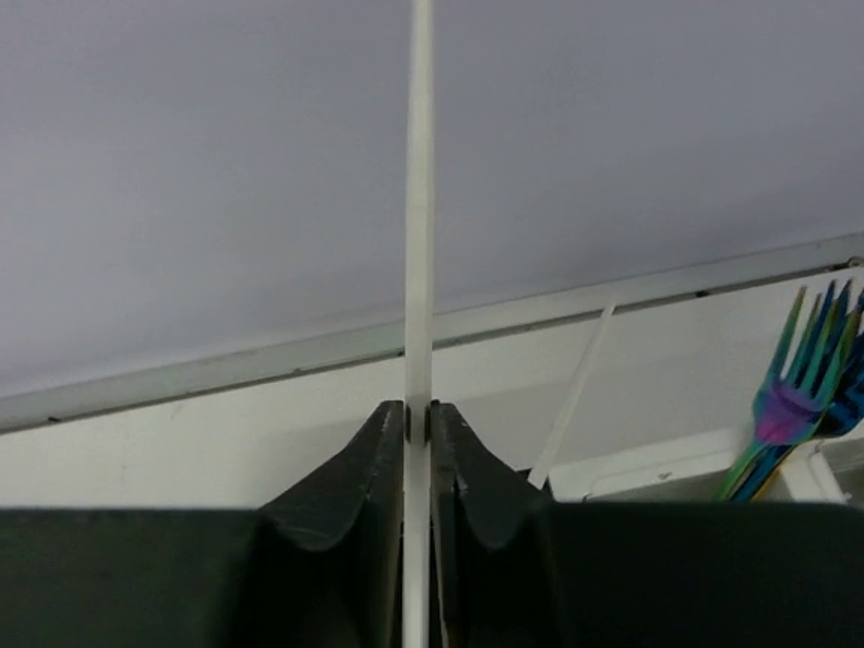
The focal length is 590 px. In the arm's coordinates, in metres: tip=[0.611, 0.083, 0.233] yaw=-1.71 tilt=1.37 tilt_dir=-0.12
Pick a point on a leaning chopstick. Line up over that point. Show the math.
Leaning chopstick: pixel (563, 417)
Where the gripper would land: (414, 414)
Offset right in the picture ≈ 0.069 m
Offset up in the picture ≈ 0.079 m
Picture right, in the arm's axes = (cos(yaw), sin(yaw)) = (cos(-1.71), sin(-1.71)) = (-0.139, -0.990)
Picture up, in the arm's axes = (-sin(yaw), cos(yaw)) = (0.990, -0.139)
Move = offset right × picture right + offset up × picture up = 0.069 × (-0.139, -0.990) + 0.079 × (0.990, -0.139) = (0.069, -0.079) m
Goal = tip + move = (0.611, 0.083) + (0.069, -0.079) = (0.680, 0.004) m
Distance to move = √(0.069² + (-0.079)²) = 0.105 m
Lined up already (within 0.02 m)? 0.105 ≥ 0.02, so no
